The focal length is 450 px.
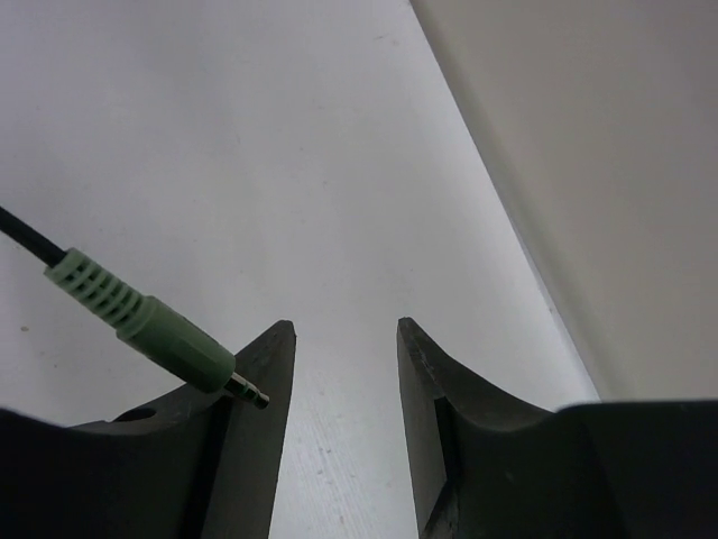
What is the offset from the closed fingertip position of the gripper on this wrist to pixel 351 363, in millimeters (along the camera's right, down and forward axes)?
(-4, 66, 272)

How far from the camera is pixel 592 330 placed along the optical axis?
0.49 m

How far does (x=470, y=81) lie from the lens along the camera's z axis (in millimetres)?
536

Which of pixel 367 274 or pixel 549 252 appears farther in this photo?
pixel 549 252

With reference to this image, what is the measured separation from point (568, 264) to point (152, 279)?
430 millimetres

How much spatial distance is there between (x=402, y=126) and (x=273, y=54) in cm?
16.5

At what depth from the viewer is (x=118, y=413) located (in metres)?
0.36

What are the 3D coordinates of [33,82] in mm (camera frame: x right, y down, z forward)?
(-308, -178, 411)

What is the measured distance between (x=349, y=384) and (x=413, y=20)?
0.46m

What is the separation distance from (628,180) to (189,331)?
1.408ft

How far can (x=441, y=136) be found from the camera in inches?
20.73

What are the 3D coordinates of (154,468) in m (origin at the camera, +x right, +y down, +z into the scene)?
(-0.024, 0.023, 0.051)

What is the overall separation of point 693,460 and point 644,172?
16.97 inches

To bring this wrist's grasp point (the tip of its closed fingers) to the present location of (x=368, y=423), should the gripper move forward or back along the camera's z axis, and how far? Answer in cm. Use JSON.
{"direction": "forward", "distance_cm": 26.1}

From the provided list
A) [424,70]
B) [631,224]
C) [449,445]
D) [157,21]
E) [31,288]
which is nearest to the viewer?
[449,445]

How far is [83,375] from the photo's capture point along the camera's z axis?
0.36 m

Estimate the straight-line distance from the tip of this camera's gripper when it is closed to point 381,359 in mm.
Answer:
290

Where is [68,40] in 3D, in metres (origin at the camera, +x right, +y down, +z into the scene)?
(-0.288, -0.228, 0.432)

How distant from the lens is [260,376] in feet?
0.32

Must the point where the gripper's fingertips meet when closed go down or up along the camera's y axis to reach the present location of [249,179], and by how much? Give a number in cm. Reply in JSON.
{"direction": "up", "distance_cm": 11.3}

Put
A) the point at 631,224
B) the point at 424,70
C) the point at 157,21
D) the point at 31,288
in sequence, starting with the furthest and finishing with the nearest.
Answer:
the point at 424,70 > the point at 157,21 > the point at 631,224 > the point at 31,288

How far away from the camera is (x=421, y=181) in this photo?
1.646ft

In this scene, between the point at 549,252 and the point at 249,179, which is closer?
the point at 249,179

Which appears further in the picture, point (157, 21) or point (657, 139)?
point (157, 21)

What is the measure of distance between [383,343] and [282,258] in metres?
0.13

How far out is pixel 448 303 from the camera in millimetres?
468

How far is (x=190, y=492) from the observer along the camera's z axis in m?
0.06
